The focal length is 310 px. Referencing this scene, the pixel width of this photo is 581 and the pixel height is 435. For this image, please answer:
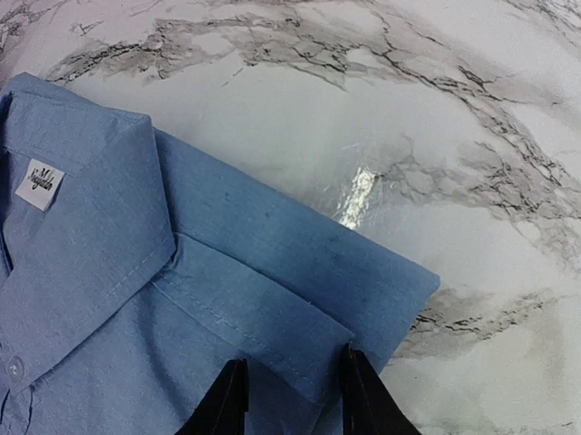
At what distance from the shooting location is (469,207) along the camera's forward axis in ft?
0.36

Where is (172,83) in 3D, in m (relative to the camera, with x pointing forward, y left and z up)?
(0.137, 0.054, 0.064)

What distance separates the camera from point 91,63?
151mm

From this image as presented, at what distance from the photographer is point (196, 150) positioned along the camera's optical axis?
0.11 meters

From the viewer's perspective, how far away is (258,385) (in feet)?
0.30

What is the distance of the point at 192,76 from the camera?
136 millimetres

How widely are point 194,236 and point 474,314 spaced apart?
0.364ft

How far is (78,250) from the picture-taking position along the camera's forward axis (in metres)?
0.10

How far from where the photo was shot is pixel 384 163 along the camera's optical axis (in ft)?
0.38

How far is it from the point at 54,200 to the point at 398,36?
172 mm

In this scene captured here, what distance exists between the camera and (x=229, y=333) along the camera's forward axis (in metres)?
0.10

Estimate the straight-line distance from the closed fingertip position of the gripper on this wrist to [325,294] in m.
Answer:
0.03

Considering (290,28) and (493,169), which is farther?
(290,28)

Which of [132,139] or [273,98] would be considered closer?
[132,139]

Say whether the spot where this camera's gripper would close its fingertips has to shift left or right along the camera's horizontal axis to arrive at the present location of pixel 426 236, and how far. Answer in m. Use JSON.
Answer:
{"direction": "right", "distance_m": 0.053}

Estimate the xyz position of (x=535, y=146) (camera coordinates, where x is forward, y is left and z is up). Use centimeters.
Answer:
(10.6, -11.3, 3.1)

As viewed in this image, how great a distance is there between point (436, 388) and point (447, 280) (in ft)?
0.14

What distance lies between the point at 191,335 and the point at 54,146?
0.345 feet

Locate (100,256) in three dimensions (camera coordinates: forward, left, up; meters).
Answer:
(0.102, 0.068, -0.015)

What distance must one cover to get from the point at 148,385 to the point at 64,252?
0.06m

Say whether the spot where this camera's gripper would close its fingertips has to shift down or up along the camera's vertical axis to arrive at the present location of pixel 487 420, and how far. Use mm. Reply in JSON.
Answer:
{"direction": "down", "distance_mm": 36}

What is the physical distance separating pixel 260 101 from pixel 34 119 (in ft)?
0.39

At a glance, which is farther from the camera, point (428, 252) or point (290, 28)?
point (290, 28)

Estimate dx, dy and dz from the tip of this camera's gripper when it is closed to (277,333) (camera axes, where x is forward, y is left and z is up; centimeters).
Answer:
(0.2, 0.3, 1.4)

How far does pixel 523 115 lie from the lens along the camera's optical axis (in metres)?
0.11
